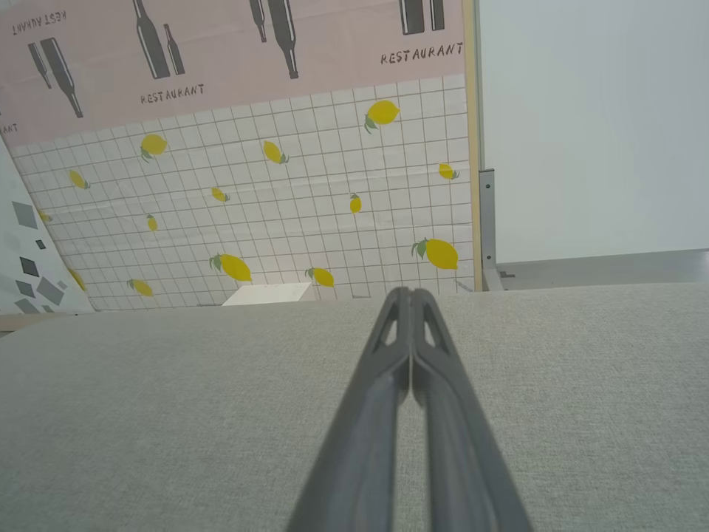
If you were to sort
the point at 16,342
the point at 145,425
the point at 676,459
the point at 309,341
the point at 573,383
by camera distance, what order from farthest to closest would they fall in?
1. the point at 16,342
2. the point at 309,341
3. the point at 145,425
4. the point at 573,383
5. the point at 676,459

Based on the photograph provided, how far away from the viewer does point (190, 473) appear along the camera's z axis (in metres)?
0.26

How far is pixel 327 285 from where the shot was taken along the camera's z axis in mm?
988

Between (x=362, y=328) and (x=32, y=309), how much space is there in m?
1.41

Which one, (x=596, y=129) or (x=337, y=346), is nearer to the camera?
(x=337, y=346)

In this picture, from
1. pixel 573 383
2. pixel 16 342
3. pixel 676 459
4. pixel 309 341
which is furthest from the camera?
pixel 16 342

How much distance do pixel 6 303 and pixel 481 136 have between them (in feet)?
5.29

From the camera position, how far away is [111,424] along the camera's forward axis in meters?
0.32

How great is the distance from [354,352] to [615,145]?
2.876 feet

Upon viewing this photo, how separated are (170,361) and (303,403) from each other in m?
0.18

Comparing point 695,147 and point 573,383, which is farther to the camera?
point 695,147

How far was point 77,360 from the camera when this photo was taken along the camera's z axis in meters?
0.44

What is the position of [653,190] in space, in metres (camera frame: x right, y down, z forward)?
(0.759, -0.193, 0.833)

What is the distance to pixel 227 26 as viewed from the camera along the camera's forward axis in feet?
2.51

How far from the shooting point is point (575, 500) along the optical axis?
189 millimetres

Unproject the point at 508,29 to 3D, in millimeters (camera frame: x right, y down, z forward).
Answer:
(347, -535, 777)

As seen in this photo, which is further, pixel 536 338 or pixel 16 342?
pixel 16 342

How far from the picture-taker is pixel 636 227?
0.88 meters

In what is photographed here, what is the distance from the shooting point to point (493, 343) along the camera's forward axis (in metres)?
0.32

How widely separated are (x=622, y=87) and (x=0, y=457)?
3.817 feet

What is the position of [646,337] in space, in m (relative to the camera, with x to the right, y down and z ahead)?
(0.261, 0.064, 0.294)

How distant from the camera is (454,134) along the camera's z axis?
74.3 cm
